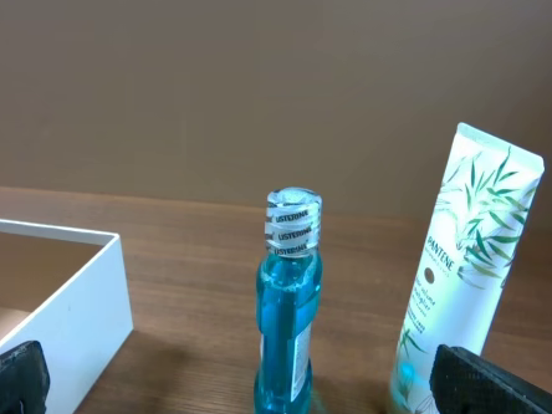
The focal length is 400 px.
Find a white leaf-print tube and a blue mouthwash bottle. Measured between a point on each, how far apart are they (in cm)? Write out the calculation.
White leaf-print tube: at (468, 272), depth ≈ 21.1 cm
Blue mouthwash bottle: at (285, 318), depth ≈ 22.3 cm
Offset in the image plane ≈ 9.9 cm
Depth offset = 22.3 - 21.1 = 1.2 cm
Distance = sqrt(offset in the image plane^2 + depth offset^2) = sqrt(9.9^2 + 1.2^2) = 10.0 cm
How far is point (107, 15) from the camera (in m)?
0.55
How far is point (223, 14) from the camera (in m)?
0.52
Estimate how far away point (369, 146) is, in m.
0.56
